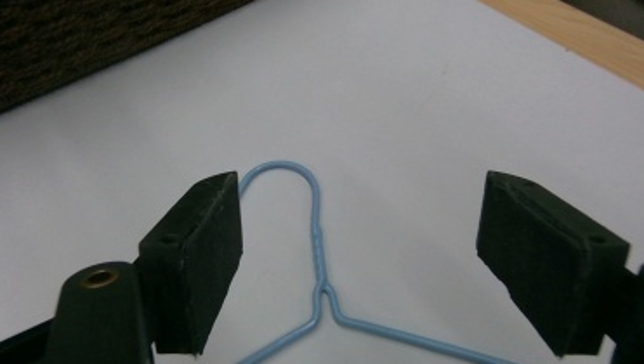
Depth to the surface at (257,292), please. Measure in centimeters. approximately 19.5 cm
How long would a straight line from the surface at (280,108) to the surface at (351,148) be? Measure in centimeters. approximately 5.9 cm
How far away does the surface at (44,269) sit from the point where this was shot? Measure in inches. approximately 7.9 in
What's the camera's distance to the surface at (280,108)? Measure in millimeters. approximately 262 mm
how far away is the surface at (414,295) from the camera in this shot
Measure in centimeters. approximately 19.3 cm
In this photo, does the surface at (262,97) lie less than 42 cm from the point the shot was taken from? yep
